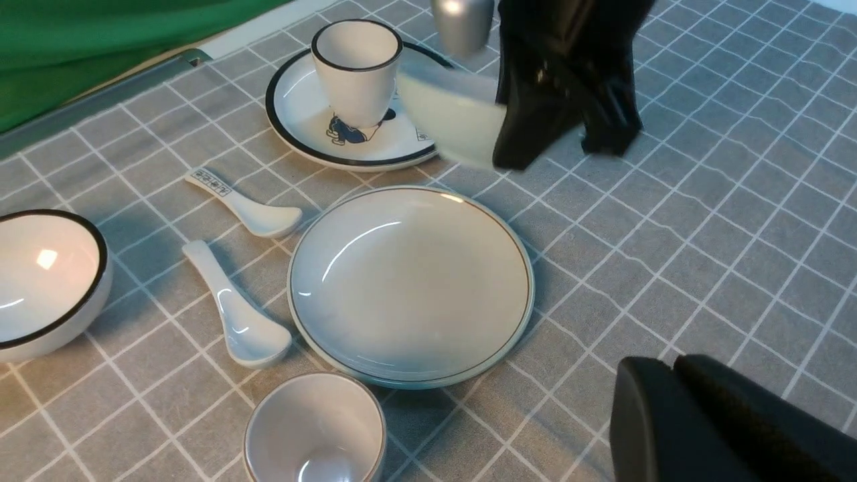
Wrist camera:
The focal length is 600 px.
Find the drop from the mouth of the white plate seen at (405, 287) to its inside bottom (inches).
0.6 inches

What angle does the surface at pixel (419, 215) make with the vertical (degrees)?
69°

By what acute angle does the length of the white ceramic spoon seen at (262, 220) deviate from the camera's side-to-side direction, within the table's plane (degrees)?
30°

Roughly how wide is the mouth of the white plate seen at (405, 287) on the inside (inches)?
6.6 inches

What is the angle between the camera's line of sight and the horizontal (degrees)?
52°

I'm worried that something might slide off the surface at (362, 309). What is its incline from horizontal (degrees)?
3°

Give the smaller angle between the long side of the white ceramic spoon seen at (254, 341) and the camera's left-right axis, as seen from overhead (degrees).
46°

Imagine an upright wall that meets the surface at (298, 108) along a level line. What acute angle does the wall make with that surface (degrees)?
71°

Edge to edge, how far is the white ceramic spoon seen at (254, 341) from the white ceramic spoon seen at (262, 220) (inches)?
1.3 inches

